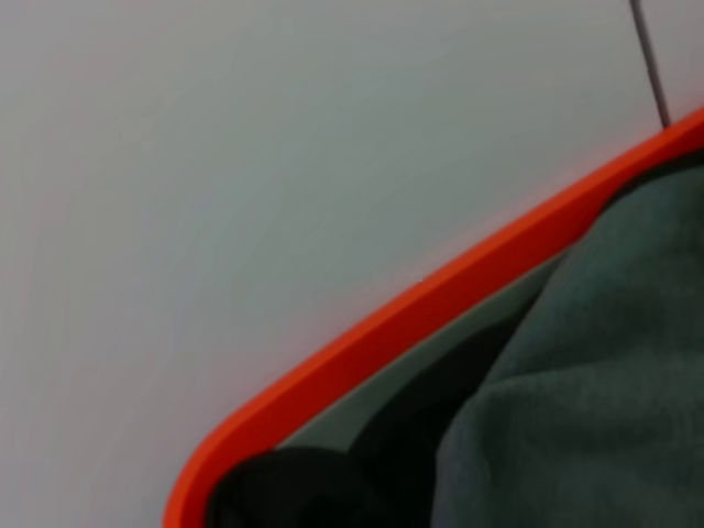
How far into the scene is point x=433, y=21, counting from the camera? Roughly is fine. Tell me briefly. Measured from the camera, point x=433, y=21 is 270 millimeters away.
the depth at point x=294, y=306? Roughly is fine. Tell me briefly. Seen from the camera, point x=294, y=306 lies at a depth of 278 millimeters.
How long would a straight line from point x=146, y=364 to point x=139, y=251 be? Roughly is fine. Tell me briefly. The real-world distance between point x=146, y=364 and point x=139, y=251 is approximately 47 millimeters.
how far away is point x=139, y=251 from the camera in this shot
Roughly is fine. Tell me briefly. The range from the camera to point x=139, y=251 is 262 millimeters.
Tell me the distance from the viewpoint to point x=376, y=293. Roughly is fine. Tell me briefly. Point x=376, y=293 is at a depth of 282 millimeters.
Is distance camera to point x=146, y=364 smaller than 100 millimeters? no
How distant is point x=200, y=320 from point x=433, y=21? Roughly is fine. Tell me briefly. A straight line from point x=433, y=21 to point x=200, y=320 would be 153 millimeters long.
